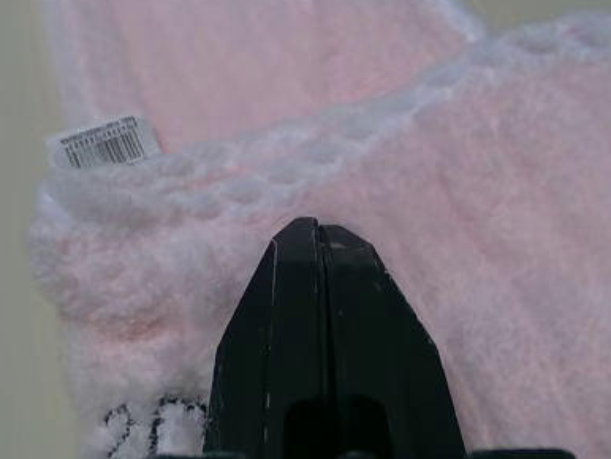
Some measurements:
estimated depth of the small white tag located at (x=102, y=146)	175 mm.
camera range to the surface at (x=603, y=306)	144 mm.
farther from lens, the surface at (x=455, y=273) or the surface at (x=475, y=60)	The surface at (x=475, y=60).
the surface at (x=68, y=269)-to-surface at (x=151, y=32) depth gap	25 mm.
more distant of the surface at (x=406, y=325) / the surface at (x=589, y=7)	The surface at (x=589, y=7).
